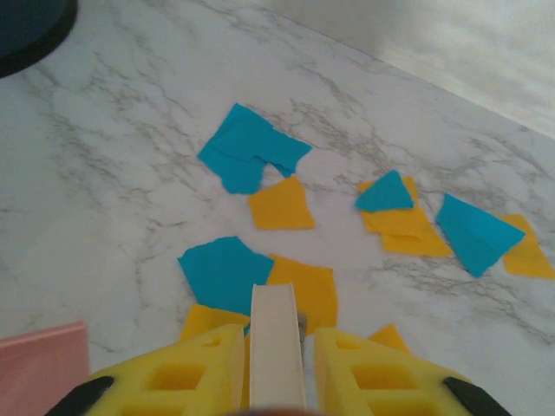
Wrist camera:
* **larger camera distance the point at (140, 12) or the thin white blade at pixel (276, 329):** the point at (140, 12)
* **the thin white blade at pixel (276, 329) → the point at (381, 233) length:** 0.224 m
* **farther one between the point at (381, 233) and the point at (231, 302):** the point at (381, 233)
